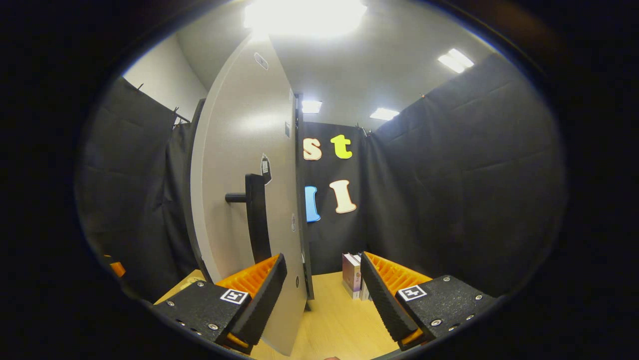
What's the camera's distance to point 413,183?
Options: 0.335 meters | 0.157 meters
0.335 meters

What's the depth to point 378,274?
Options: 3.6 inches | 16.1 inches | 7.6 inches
3.6 inches

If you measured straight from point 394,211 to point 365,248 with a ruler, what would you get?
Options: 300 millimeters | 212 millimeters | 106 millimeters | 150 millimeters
150 millimeters

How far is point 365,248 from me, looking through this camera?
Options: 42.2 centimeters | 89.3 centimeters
42.2 centimeters

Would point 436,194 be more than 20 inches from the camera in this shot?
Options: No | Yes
No

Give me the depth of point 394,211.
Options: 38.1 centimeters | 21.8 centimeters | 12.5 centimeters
38.1 centimeters

